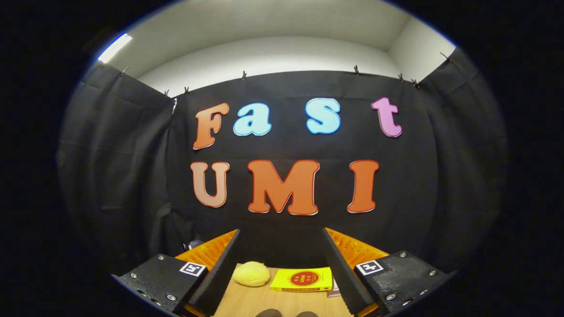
Could you check if the spot at pixel (x=373, y=240) is closer to the camera than 100 cm?
Yes
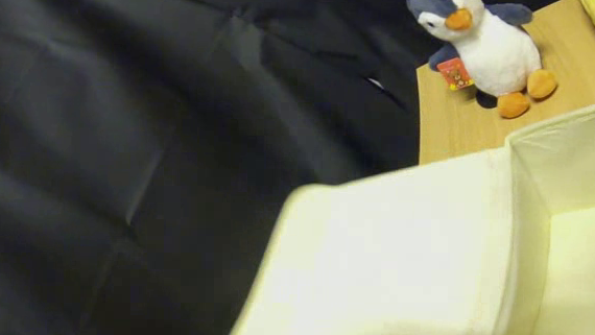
Could you check if the spot at pixel (x=187, y=108) is closer to the camera than 30 cm?
No
